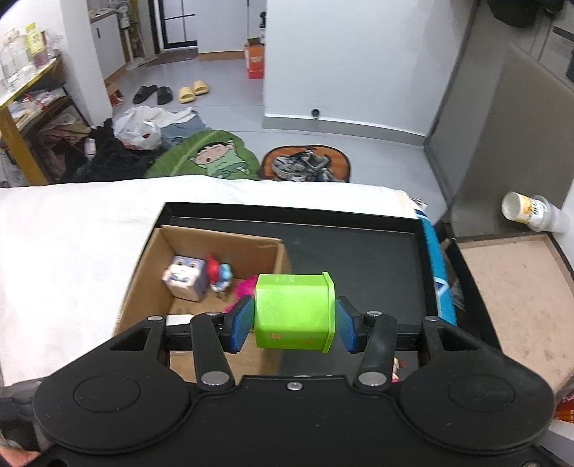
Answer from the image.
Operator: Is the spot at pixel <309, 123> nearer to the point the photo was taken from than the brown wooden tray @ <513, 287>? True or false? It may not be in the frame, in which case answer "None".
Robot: False.
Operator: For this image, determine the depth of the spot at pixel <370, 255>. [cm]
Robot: 38.4 centimetres.
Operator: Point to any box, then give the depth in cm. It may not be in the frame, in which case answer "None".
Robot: <150, 287>, 27.8 centimetres
